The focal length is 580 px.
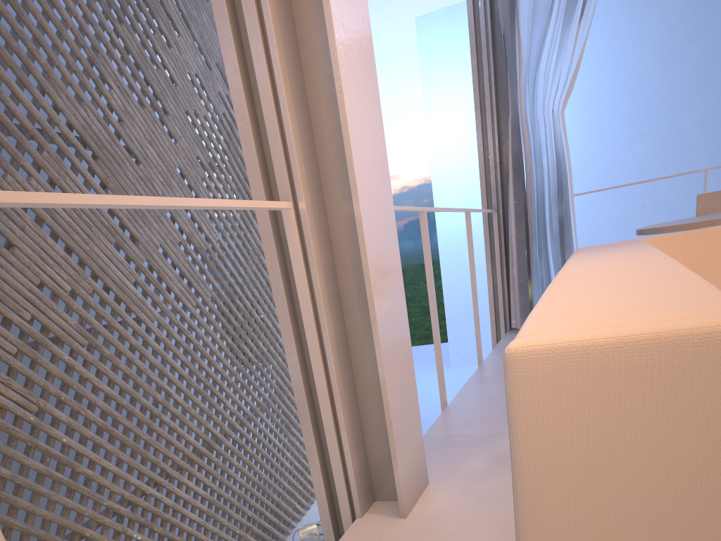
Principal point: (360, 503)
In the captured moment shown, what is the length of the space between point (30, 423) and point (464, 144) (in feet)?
24.8

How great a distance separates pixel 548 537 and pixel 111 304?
2.73 metres

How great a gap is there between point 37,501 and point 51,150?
139cm

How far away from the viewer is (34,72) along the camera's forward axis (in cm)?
224

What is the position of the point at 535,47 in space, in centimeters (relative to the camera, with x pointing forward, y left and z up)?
(210, -63, 165)

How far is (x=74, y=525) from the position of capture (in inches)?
91.2

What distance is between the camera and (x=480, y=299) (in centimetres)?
842

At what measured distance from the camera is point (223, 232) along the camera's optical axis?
3596 millimetres

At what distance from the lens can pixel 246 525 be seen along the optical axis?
3700 mm

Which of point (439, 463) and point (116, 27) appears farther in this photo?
point (116, 27)

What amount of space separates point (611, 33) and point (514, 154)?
6563 mm

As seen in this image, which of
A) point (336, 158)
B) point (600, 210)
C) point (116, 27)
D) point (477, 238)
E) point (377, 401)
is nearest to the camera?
point (336, 158)

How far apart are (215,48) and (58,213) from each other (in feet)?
6.95

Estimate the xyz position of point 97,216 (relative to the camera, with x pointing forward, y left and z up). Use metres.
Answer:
(2.53, 1.15, 1.25)

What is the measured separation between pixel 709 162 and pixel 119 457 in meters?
7.77

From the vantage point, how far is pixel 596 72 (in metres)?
6.90

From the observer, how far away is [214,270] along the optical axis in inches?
137

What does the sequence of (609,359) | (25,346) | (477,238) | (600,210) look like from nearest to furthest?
(609,359), (25,346), (600,210), (477,238)

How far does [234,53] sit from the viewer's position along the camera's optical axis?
74 centimetres

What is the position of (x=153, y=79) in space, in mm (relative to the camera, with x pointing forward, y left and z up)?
(2979, 1063, 2177)

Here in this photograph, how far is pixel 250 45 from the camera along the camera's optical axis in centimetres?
73

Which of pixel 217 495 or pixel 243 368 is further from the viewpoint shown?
pixel 243 368

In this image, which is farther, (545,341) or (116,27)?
(116,27)
